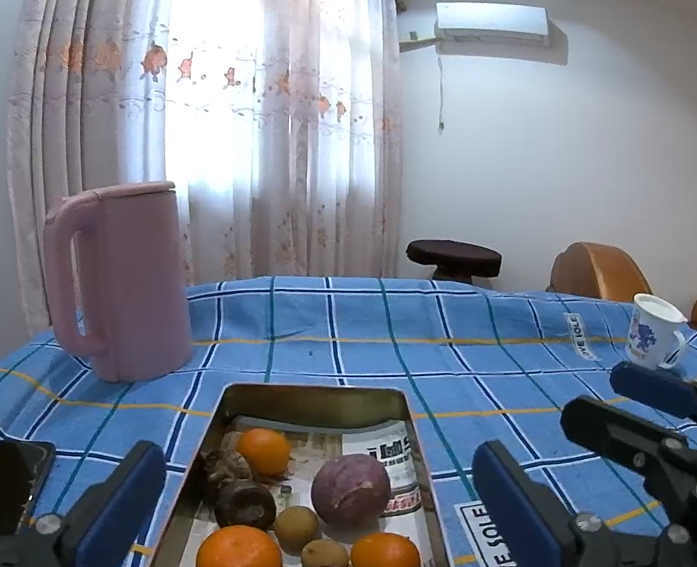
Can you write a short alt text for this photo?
A robot's view of a plaid-covered table in a bright, curtained room, with a tray of produce in front.
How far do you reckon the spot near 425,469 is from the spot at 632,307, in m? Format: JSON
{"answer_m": 0.606}
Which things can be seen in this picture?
A pink pitcher, a tray with orange fruits and other produce, a white mug, a checked blue cloth, curtains, a dark stool, a brown chair back and an air conditioner.
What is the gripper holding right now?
Nothing.
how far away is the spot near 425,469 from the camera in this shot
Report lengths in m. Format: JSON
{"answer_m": 0.203}
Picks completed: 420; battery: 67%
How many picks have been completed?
420 picks have been completed.
